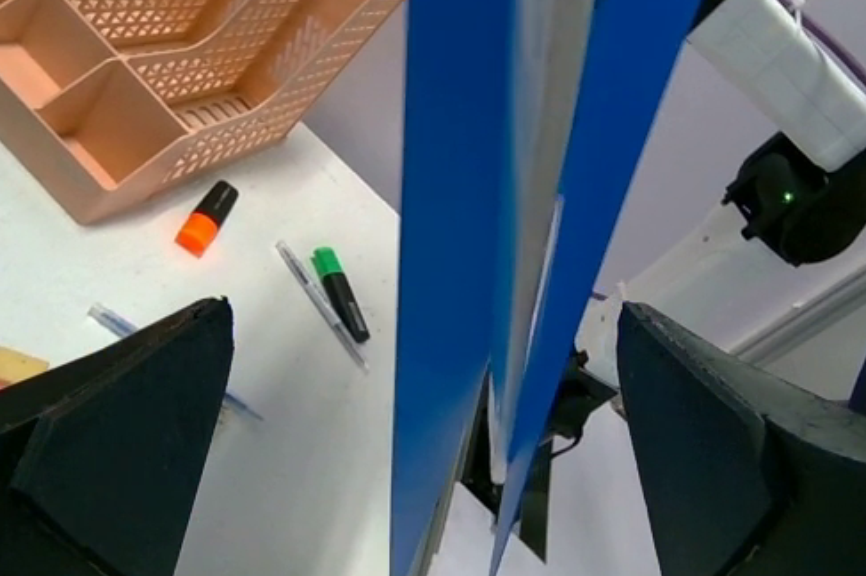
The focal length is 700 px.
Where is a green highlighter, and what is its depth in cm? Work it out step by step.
Location: (326, 264)
Edge pixels: (319, 247), (361, 342)
Size in the image = sqrt((361 - 319)^2 + (342 - 247)^2) = 104 px
Physical size: about 10.8 cm
Depth = focal length * physical size / size in the image = 700 * 10.8 / 104 = 72.7 cm
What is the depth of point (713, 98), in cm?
83.5
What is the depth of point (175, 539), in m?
0.121
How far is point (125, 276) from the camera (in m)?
0.527
